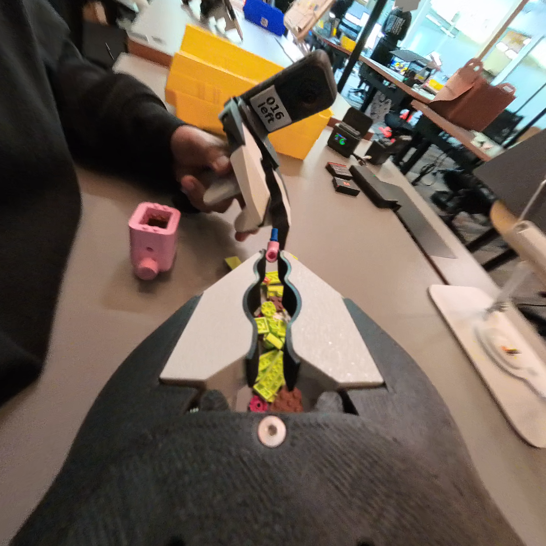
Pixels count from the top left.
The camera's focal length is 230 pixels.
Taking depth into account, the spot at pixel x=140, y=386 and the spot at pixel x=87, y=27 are 144.2 cm apart.
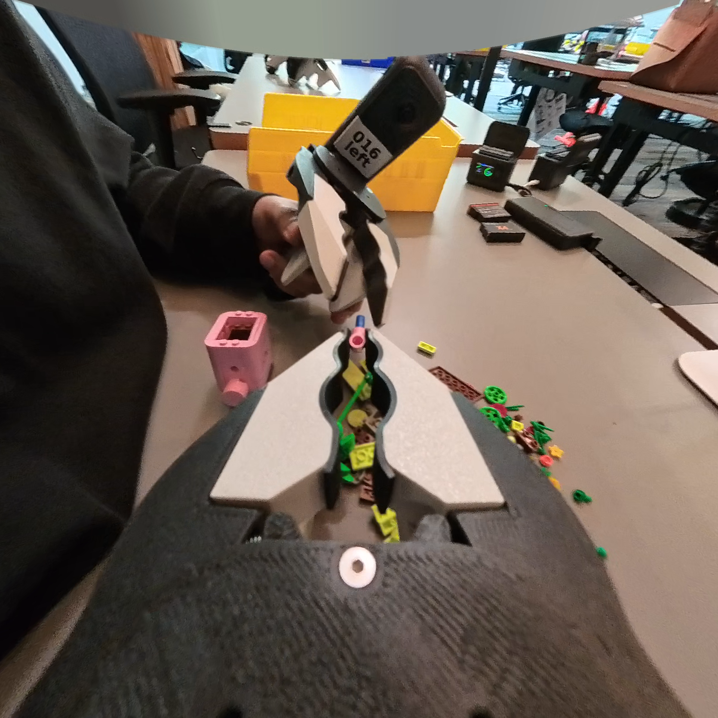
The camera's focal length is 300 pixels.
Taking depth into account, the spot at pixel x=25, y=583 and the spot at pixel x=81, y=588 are 3.6 cm apart.
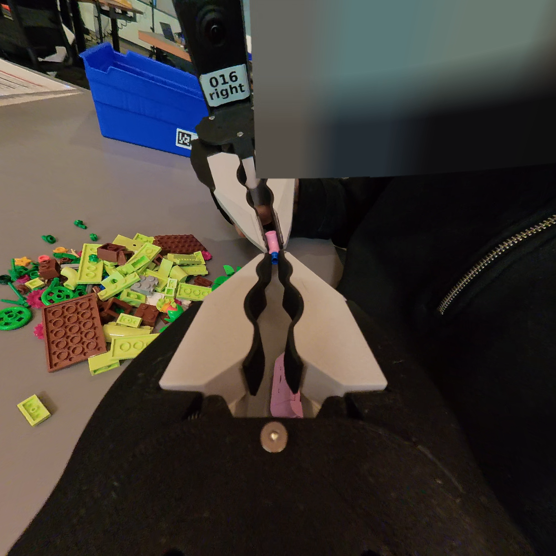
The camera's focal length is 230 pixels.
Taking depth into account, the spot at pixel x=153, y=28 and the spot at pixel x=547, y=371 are 604.5 cm apart.
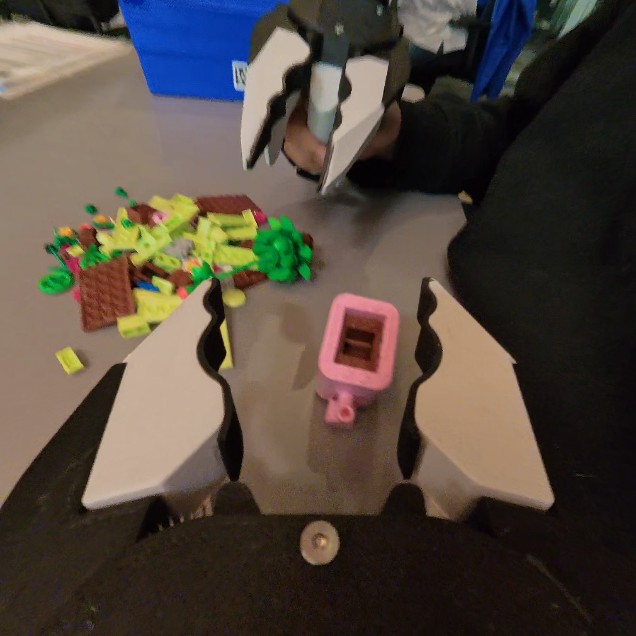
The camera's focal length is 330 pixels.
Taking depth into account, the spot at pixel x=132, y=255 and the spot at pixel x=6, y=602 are 22.8 cm apart.
